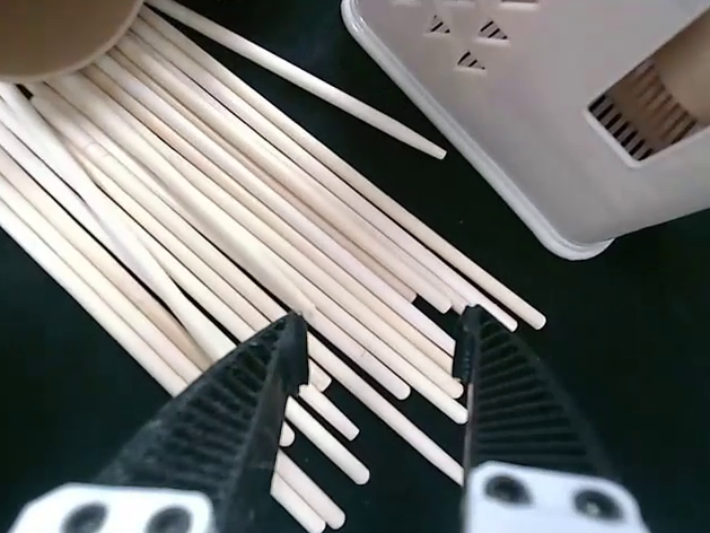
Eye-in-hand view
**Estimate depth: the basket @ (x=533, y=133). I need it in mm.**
168

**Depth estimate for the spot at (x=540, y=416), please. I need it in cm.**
9.7

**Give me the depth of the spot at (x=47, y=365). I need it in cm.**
15.7

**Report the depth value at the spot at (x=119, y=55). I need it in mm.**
180

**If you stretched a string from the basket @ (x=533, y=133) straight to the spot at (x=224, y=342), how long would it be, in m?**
0.121

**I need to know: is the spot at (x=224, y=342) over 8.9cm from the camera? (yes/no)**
Yes.

